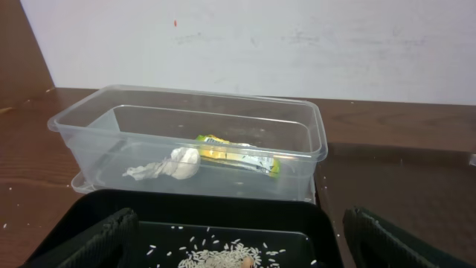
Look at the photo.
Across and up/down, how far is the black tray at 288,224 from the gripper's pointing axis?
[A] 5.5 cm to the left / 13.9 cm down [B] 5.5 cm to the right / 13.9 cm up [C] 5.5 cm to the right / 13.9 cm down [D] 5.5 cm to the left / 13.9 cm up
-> C
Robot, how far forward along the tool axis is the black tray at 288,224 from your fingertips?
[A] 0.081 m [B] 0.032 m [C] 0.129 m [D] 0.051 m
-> C
